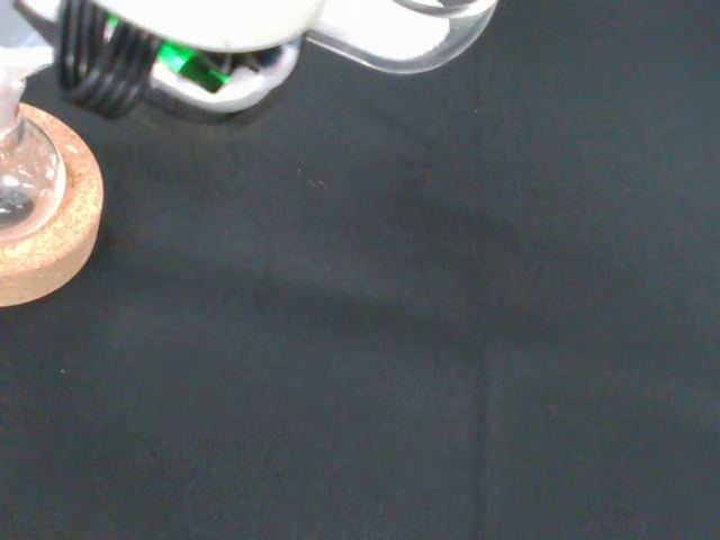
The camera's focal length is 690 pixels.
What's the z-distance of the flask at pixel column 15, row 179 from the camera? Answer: about 245 mm
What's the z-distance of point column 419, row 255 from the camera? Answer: about 367 mm
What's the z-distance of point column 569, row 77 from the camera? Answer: about 496 mm
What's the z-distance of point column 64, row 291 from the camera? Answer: about 282 mm
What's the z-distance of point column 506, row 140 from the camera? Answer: about 438 mm
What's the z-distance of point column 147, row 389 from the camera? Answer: about 279 mm
